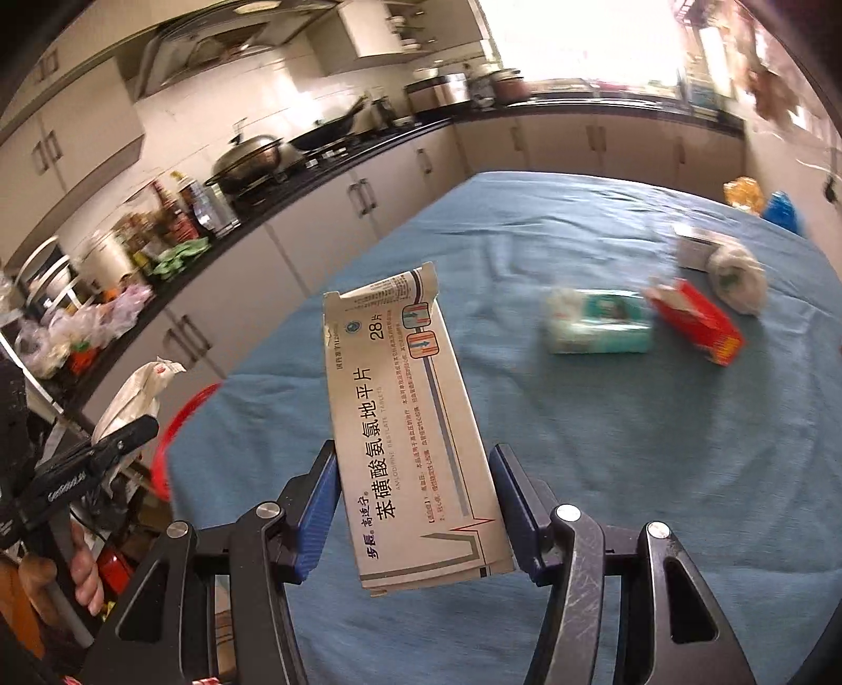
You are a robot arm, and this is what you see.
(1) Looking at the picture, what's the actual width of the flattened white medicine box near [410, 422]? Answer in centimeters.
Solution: Just about 4.9 cm.
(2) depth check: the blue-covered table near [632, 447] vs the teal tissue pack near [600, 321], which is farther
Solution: I'd go with the teal tissue pack.
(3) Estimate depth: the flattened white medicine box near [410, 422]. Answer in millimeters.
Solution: About 107 mm.
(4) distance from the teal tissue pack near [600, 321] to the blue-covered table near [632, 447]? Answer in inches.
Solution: Looks like 3.7 in.
